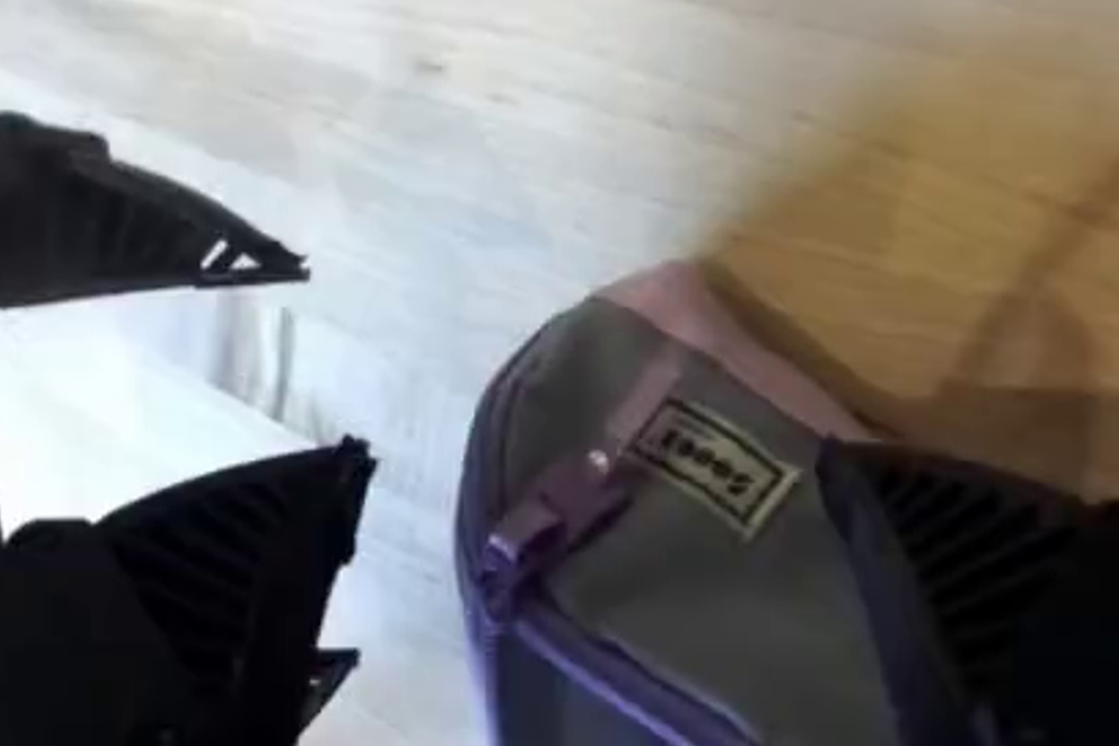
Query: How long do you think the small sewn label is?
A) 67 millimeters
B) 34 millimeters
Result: B
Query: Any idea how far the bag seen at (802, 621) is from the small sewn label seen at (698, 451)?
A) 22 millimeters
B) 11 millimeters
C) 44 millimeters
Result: C
